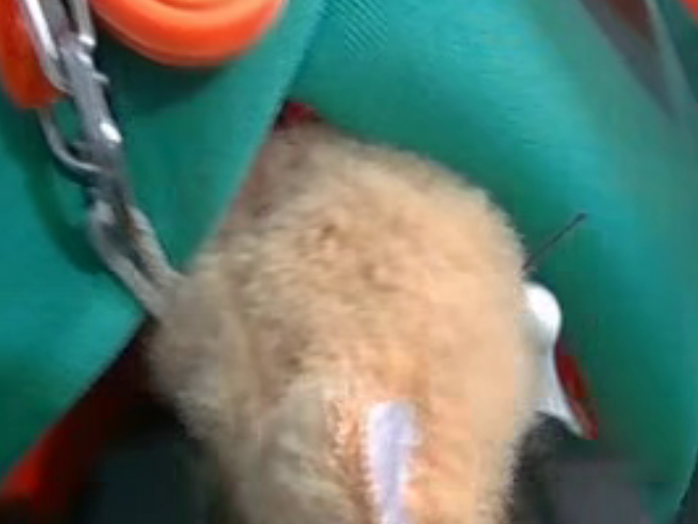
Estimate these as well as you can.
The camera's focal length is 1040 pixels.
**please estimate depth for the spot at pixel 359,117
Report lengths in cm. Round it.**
About 8cm.

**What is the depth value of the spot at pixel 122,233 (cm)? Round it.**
About 7cm.

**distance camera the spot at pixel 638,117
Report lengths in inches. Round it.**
About 4in.

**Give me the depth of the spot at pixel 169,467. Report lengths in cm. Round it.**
About 7cm.

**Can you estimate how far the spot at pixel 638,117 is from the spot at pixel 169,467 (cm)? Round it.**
About 6cm.

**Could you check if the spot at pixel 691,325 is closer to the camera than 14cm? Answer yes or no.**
Yes.

